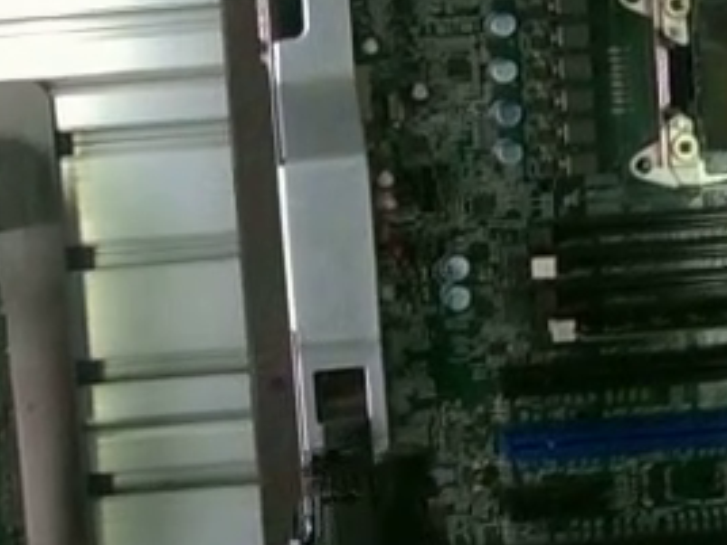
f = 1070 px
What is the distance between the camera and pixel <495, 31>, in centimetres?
approx. 33.9 cm

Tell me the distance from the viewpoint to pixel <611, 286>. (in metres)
approx. 0.355 m

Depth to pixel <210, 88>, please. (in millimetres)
approx. 360 mm

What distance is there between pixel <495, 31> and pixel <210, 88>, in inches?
approx. 3.9 in

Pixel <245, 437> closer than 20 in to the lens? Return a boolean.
true

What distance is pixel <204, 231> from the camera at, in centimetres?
approx. 36.6 cm

